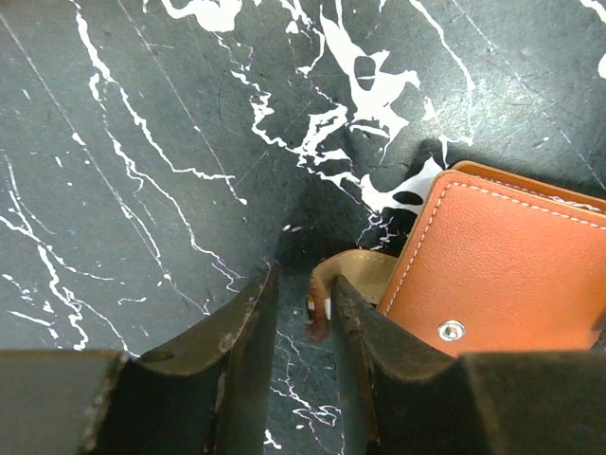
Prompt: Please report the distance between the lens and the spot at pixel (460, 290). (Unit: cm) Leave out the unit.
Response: 12.8

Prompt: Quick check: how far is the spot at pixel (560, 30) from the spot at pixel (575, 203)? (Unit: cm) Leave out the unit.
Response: 5.1

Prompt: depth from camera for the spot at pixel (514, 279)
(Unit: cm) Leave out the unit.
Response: 12.3

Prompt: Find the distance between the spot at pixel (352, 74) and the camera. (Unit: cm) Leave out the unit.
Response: 11.9

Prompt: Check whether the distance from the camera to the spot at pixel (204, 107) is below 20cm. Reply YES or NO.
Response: YES.

